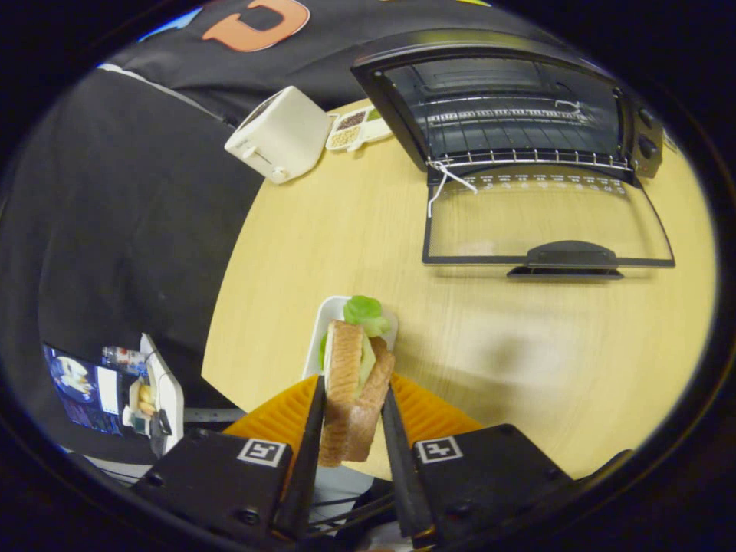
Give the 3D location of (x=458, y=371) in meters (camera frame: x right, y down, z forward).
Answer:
(0.081, 0.094, 0.195)

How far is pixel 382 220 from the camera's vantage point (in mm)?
306

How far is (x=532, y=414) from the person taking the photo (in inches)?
5.66

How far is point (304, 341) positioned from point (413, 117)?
30.8cm

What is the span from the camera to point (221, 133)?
2.078 ft

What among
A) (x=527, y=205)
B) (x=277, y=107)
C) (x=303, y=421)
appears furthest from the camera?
(x=277, y=107)

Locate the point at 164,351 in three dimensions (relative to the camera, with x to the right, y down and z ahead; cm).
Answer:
(-73.2, 30.7, 64.5)

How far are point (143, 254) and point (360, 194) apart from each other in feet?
2.401

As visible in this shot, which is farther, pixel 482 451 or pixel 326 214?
pixel 326 214

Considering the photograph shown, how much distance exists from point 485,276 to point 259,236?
0.398m

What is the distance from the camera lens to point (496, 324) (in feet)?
0.646

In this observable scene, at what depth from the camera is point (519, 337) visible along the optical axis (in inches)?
7.15

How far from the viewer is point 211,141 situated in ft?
2.038

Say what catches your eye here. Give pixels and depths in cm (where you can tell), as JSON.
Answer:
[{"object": "white pop-up toaster", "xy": [280, 134], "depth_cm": 32.1}, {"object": "lit screen", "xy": [85, 387]}, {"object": "black toaster oven", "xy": [507, 107]}, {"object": "wire rack", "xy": [522, 155]}, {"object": "small white plate", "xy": [324, 325]}]

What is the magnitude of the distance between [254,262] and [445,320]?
0.347m

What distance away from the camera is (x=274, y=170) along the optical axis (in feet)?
1.284

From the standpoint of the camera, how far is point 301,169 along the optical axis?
1.319 feet

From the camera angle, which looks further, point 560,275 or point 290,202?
point 290,202
